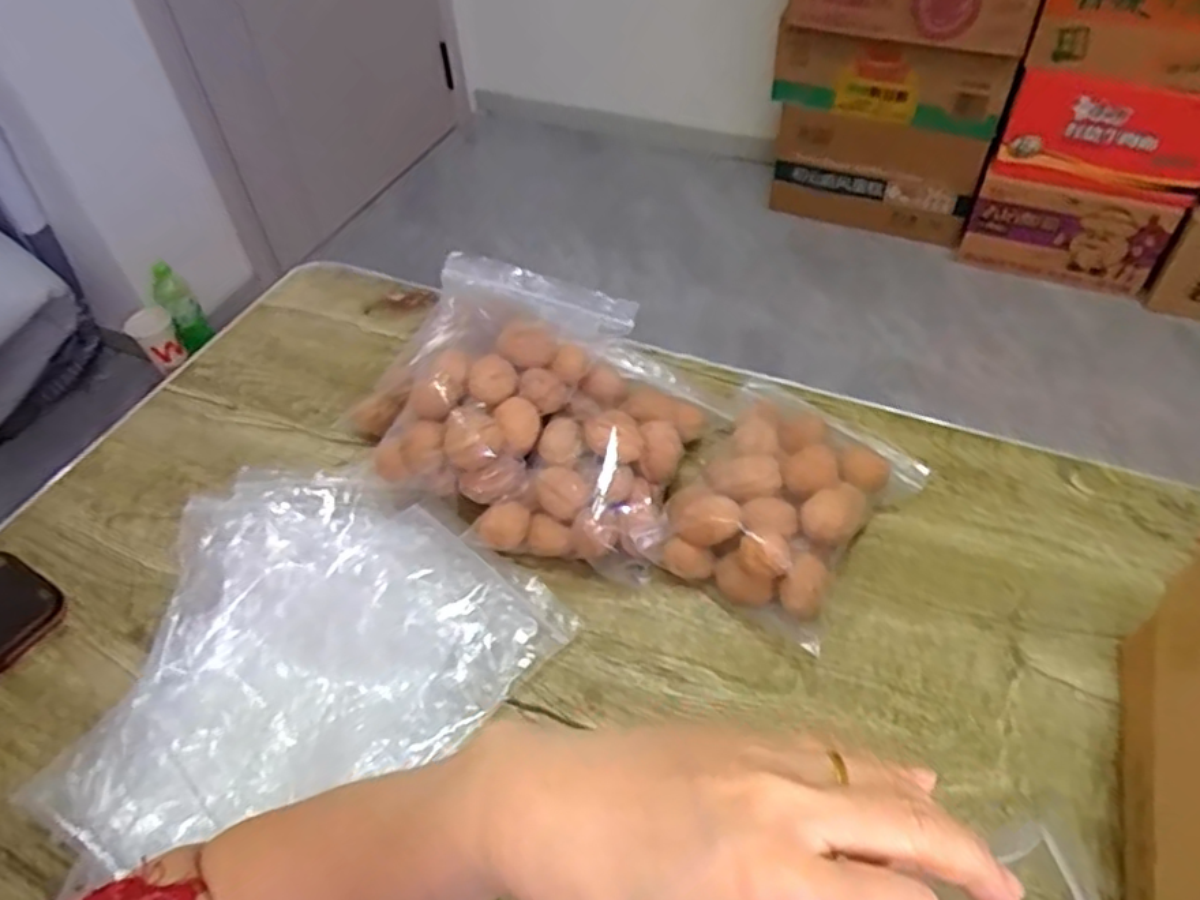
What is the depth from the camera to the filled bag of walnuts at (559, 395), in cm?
56.9
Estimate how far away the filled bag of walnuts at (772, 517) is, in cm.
53.0
